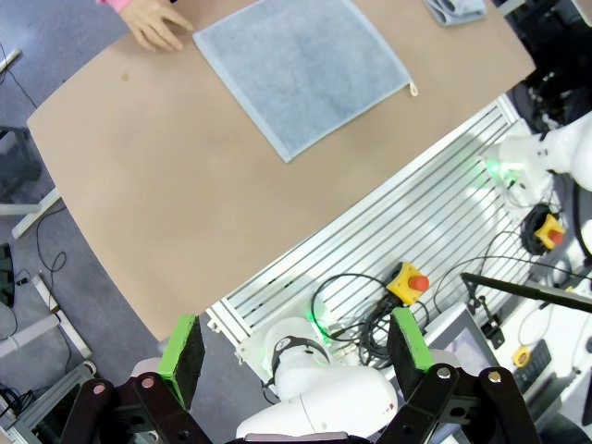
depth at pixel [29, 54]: 132.3 cm.
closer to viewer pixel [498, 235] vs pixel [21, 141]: Pixel [498, 235].
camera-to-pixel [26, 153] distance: 135.7 cm.
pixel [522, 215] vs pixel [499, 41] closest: Pixel [499, 41].
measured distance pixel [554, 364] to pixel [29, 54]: 294.3 cm.
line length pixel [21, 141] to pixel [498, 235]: 215.1 cm.
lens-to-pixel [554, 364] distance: 86.1 cm.
